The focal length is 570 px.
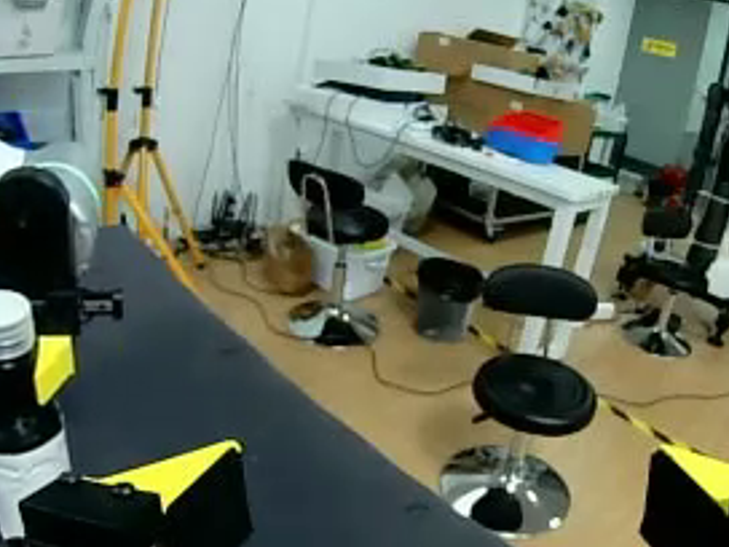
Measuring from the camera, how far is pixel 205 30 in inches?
91.49

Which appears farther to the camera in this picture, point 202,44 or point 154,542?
point 202,44

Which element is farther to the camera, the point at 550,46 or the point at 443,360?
the point at 550,46

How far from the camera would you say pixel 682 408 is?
1868 millimetres

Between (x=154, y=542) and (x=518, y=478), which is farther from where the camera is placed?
(x=518, y=478)

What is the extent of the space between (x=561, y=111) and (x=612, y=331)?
124.1cm

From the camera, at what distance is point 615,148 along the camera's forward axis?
4.001 meters

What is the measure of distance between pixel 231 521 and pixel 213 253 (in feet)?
8.996

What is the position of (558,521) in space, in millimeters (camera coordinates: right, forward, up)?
(497, 1337, -665)

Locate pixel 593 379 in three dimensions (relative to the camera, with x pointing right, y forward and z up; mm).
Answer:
(890, 2063, -421)

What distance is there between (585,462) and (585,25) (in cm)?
384.6

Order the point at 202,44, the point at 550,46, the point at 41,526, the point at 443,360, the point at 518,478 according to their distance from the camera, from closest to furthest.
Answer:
the point at 41,526 → the point at 518,478 → the point at 443,360 → the point at 202,44 → the point at 550,46

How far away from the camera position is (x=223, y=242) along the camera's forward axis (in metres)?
2.791

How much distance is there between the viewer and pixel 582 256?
6.555 feet

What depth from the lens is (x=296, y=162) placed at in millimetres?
1852

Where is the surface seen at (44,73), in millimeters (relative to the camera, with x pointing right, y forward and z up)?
(-1327, 1925, 785)

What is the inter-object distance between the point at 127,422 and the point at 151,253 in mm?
403

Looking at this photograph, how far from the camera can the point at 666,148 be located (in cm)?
459.9

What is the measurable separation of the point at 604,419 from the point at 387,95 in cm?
156.5

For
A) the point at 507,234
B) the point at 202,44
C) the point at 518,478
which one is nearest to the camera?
the point at 518,478

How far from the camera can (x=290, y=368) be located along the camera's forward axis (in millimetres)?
1931

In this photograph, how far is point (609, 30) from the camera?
4395 mm

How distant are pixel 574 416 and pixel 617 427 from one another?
67.8 cm
